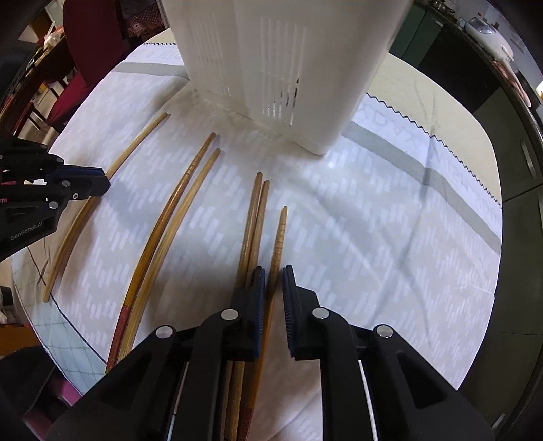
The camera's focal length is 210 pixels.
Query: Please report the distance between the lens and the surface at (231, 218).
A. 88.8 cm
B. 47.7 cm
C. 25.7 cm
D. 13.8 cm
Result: D
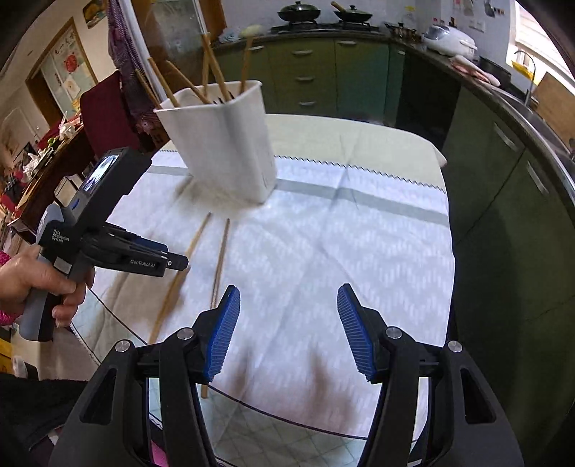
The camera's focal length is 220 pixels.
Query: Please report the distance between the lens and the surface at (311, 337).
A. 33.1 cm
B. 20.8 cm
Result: B
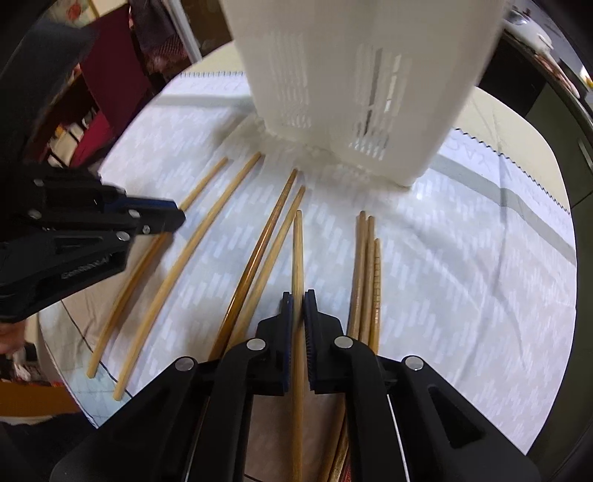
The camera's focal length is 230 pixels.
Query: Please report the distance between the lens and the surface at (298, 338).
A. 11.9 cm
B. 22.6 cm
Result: A
